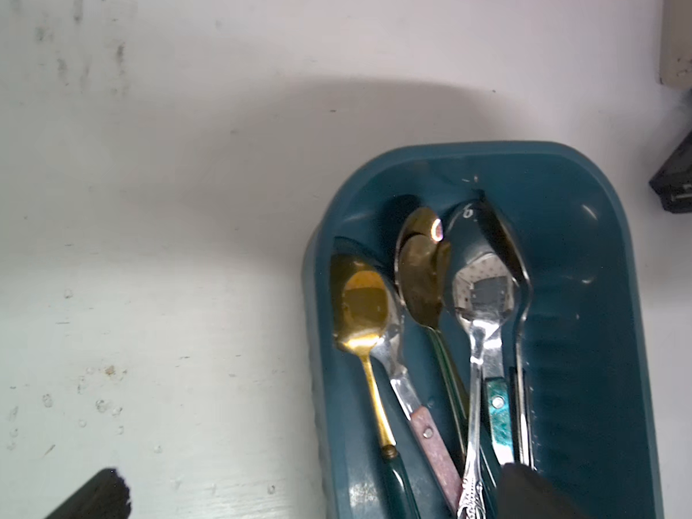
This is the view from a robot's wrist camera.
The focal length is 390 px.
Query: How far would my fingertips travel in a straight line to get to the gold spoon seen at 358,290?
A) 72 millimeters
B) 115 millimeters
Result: B
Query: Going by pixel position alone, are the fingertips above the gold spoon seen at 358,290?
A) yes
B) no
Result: B
